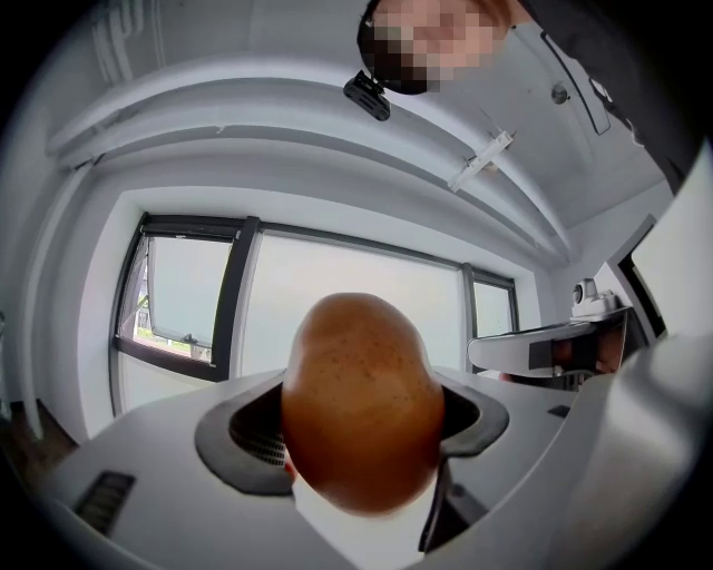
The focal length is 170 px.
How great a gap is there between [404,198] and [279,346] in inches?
42.39

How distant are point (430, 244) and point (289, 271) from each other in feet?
2.99

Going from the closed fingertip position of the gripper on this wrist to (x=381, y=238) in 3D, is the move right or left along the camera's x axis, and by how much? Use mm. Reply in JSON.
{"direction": "right", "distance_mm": 150}

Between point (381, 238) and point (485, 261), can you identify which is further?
point (485, 261)

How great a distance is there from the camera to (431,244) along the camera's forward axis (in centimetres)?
105.2

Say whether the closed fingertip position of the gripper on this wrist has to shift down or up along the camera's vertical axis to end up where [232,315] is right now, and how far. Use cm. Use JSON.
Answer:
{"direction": "down", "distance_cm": 9.4}

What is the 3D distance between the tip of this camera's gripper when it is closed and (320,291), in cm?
88.5

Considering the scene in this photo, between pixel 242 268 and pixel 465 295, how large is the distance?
62.42 inches

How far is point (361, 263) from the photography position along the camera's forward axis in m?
1.09

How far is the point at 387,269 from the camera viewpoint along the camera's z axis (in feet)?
3.74

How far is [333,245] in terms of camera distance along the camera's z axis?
3.432ft

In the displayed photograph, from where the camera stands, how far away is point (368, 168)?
0.79 metres

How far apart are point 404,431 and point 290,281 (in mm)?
956

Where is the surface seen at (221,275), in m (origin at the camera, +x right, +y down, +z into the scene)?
(-0.798, -0.060, 0.836)

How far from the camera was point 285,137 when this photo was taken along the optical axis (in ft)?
2.00

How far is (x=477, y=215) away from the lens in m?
1.03

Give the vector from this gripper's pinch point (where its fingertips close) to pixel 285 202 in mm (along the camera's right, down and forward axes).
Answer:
(-350, -459, 621)

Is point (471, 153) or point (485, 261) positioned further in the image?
point (485, 261)

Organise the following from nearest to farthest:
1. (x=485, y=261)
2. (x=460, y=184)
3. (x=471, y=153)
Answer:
(x=471, y=153) → (x=460, y=184) → (x=485, y=261)

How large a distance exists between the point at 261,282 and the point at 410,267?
1.00 meters

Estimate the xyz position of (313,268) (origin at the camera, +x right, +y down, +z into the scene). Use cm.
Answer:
(-25.6, -10.1, 98.2)

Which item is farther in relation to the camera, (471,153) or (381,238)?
(381,238)

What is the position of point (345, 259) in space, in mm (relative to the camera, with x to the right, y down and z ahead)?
(-68, -164, 1058)

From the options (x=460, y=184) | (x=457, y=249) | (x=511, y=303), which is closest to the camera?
(x=460, y=184)

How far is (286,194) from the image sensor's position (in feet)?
2.22

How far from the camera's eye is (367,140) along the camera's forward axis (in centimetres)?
59.3

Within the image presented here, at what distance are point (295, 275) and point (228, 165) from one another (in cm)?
69.4
